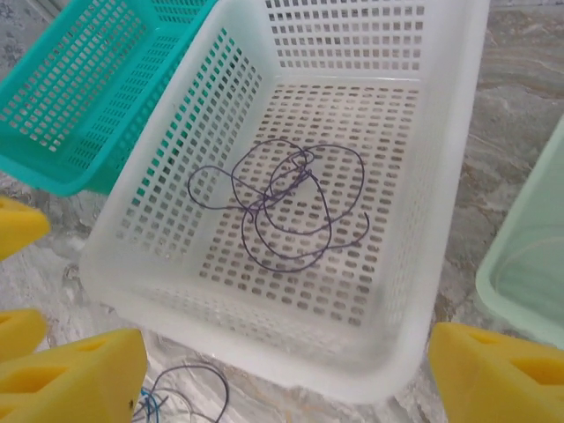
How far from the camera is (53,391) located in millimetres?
61

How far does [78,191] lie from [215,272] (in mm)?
149

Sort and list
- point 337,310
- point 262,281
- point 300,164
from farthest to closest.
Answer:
point 300,164 > point 262,281 > point 337,310

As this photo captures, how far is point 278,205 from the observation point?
35.7cm

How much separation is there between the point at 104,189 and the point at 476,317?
0.36 meters

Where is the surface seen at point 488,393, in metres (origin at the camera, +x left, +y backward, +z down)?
(-0.041, -0.069, 0.037)

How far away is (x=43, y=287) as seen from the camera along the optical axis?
16.53 inches

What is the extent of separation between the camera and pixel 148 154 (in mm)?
312

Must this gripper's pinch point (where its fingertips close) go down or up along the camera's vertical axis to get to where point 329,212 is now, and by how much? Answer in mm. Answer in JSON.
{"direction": "up", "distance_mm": 35}

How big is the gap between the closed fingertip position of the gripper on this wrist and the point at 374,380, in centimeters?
11.3

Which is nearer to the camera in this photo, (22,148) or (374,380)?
(374,380)

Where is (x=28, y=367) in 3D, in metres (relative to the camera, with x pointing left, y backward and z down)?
(0.053, -0.071, 0.032)

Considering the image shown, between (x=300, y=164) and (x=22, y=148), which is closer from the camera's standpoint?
(x=300, y=164)

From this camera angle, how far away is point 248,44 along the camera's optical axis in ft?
1.29

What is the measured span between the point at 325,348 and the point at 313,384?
47 mm

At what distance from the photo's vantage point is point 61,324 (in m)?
0.39

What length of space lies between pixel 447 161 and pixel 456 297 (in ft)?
0.41

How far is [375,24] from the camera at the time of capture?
1.127 feet

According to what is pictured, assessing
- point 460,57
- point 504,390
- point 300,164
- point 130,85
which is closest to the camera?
point 504,390

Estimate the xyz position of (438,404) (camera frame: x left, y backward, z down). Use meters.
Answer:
(-0.115, -0.253, 0.143)

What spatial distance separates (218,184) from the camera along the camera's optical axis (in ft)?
1.25

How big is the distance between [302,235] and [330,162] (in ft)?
0.28

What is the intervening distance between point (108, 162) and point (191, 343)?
0.20 metres

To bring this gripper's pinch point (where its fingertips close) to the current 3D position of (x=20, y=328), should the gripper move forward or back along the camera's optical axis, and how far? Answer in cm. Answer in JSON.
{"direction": "forward", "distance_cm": 4.9}

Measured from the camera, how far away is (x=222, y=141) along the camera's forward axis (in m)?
0.38

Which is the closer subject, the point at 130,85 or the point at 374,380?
the point at 374,380

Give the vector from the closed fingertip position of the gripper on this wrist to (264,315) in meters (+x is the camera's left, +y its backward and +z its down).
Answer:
(0.017, -0.204, 0.054)
